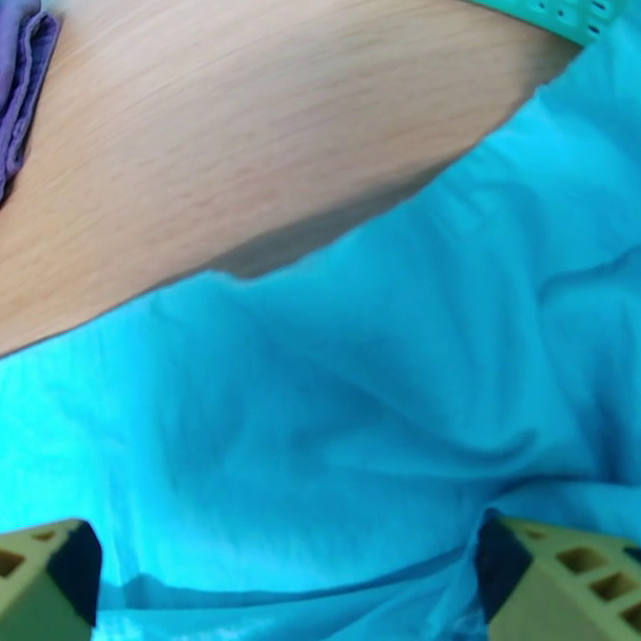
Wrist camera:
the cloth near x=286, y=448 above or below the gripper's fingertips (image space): Above.
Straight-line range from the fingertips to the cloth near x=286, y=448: 37 mm.
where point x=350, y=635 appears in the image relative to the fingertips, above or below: Below.
